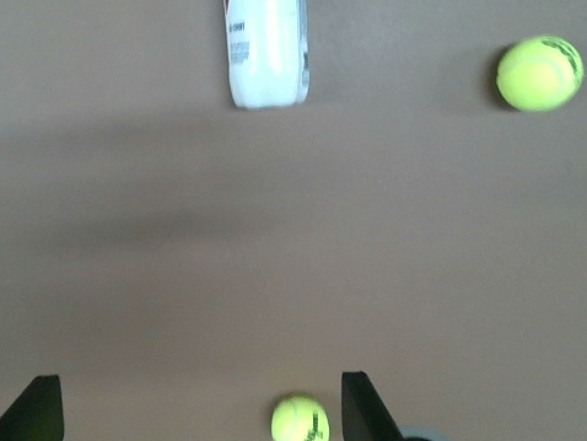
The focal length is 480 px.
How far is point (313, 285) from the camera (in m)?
0.545
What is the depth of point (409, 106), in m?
0.484
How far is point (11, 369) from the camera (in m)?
0.596
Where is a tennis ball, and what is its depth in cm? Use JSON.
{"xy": [540, 73], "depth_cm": 41.8}
